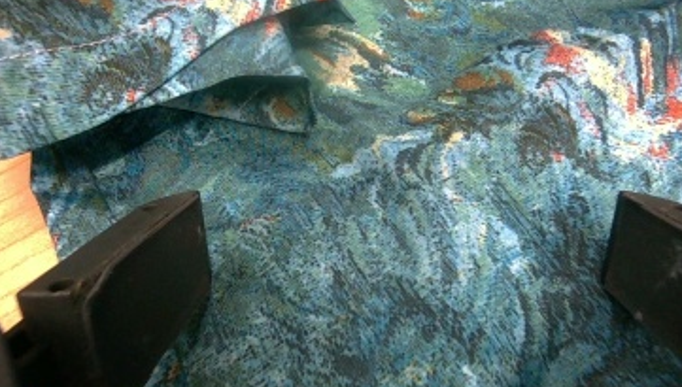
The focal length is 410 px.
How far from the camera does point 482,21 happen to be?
0.122 m

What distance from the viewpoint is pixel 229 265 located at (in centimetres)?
8.8

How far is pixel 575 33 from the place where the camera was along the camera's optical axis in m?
0.112

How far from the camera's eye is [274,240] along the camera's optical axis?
0.090 m

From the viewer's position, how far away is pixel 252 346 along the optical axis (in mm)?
82

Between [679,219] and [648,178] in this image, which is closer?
[679,219]

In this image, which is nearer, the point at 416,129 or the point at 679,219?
the point at 679,219

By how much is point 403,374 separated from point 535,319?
2.9 centimetres

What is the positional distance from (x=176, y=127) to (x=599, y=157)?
4.12 inches

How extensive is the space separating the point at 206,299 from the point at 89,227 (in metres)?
0.032

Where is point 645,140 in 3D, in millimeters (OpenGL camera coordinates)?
(76, 13, -97)

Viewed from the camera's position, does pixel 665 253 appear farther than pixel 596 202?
No

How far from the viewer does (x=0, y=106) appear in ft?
0.304

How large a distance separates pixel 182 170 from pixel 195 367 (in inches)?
1.83

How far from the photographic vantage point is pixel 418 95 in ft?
0.353

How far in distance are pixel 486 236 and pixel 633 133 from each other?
0.162 feet

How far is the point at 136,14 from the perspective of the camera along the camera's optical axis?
4.26 inches

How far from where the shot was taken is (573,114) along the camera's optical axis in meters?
0.099

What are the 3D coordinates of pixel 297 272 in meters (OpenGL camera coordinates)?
(-0.009, -0.017, -0.087)

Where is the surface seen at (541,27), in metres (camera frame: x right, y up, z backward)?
(0.060, 0.049, -0.117)
